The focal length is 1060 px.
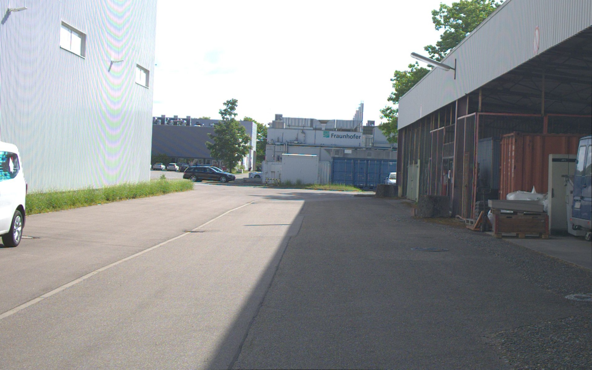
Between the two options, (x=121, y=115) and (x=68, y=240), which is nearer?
(x=68, y=240)

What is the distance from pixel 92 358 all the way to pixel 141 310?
291 cm

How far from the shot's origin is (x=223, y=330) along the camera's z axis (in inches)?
389

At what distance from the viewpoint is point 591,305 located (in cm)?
1234

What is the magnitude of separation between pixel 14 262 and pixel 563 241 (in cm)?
1287

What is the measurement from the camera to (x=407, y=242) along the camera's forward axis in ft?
73.8

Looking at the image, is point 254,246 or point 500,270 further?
point 254,246

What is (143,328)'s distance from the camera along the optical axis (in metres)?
10.1

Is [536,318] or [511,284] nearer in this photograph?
[536,318]

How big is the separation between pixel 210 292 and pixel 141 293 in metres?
0.83

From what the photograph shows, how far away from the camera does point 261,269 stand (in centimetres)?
1578

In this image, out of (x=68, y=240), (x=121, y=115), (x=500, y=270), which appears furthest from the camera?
(x=121, y=115)

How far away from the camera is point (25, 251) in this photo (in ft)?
57.3

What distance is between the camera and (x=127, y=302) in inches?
470

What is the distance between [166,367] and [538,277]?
879cm

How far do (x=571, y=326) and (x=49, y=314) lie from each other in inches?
211

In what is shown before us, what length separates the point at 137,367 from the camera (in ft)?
26.6

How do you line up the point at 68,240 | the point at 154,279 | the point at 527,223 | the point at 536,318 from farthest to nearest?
the point at 527,223 → the point at 68,240 → the point at 154,279 → the point at 536,318

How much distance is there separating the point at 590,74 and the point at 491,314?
92.7 feet

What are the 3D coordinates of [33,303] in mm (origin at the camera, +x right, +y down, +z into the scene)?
(-2915, 1360, 11803)

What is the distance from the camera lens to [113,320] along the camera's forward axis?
1061 centimetres

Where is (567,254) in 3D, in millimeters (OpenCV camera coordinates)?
(5088, 1352, 19662)

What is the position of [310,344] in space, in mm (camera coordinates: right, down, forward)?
(146, 1432, 9345)
